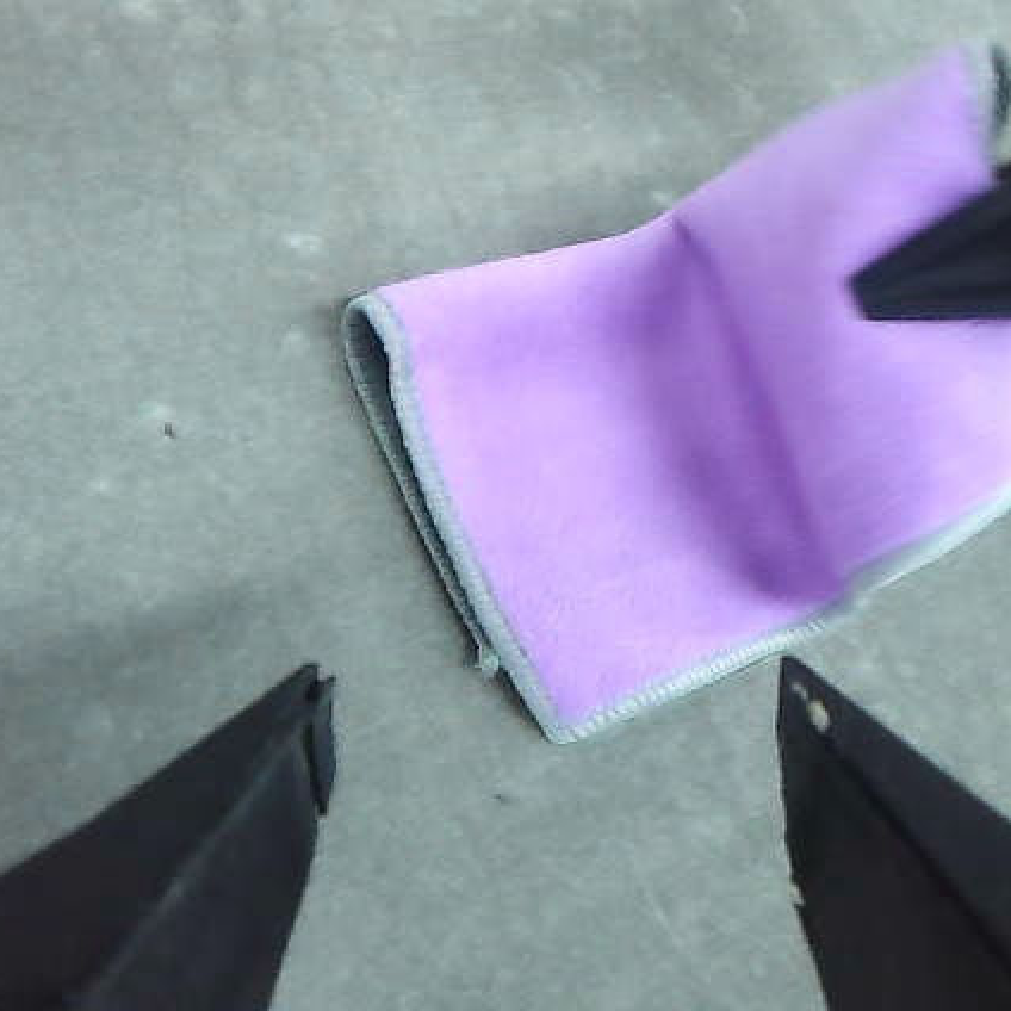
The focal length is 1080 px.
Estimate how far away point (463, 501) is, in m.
0.277
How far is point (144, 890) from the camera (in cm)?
8.1
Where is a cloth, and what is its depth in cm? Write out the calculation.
Position in the image: (659, 449)
Edge pixels: (668, 212), (834, 610)
Apparent size = √((834 - 668)² + (610 - 212)²) = 431 px
True size ≈ 12.8 cm
Depth = focal length × true size / apparent size = 1080 × 12.8 / 431 = 32.1 cm
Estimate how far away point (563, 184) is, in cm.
35.7
